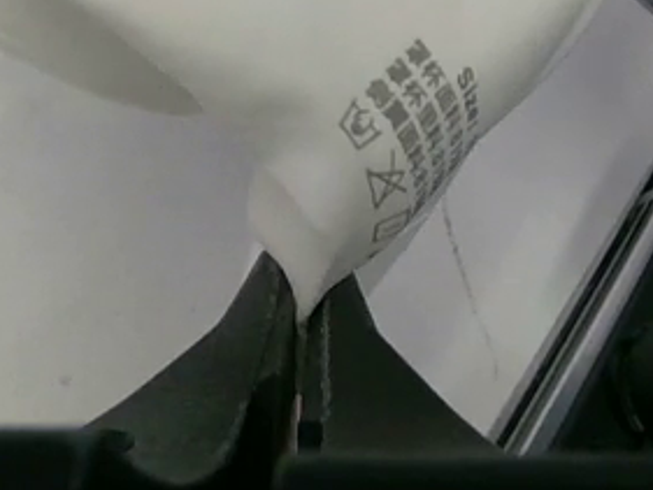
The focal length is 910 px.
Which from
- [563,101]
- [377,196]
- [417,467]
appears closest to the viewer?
[417,467]

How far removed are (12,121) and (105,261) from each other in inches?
2.73

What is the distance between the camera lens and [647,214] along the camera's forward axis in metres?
0.46

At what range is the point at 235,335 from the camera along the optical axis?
10.8 centimetres

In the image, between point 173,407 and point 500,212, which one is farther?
point 500,212

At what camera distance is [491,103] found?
0.12 m

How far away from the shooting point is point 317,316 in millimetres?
115

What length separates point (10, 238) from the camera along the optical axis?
34.1cm

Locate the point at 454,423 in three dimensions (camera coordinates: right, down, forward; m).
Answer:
(0.011, 0.016, 0.082)

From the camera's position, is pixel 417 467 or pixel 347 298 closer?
pixel 417 467

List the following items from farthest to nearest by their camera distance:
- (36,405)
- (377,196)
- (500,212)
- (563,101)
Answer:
(563,101), (500,212), (36,405), (377,196)

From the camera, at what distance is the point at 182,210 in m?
0.37

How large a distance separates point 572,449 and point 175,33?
0.32 metres

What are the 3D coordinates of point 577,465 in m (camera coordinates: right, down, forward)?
(0.009, 0.008, 0.034)

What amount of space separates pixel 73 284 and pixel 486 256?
18.4 cm

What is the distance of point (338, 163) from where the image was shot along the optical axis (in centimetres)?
11.3

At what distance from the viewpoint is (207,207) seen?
376 mm

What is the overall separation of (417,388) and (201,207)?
0.29 metres

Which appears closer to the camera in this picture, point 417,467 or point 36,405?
point 417,467

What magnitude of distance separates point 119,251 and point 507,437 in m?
0.17

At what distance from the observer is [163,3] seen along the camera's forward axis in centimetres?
10.1

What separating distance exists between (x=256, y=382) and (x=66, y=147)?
11.55 inches

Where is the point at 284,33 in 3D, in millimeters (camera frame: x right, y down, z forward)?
(-5, -25, 105)
